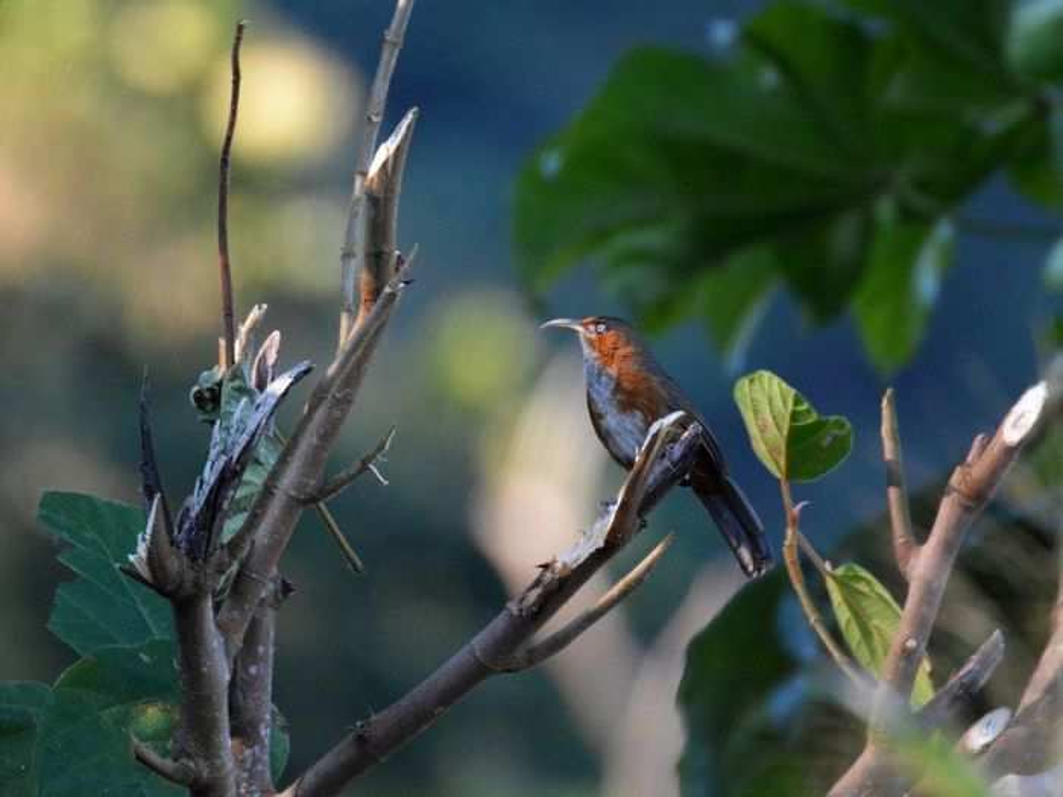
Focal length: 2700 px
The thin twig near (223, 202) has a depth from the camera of 75.1in.
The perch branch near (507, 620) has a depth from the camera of 70.4in.
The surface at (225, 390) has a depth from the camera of 74.0in.
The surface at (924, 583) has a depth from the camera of 73.2in.
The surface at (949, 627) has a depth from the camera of 89.2in.
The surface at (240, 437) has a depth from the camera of 68.8in.
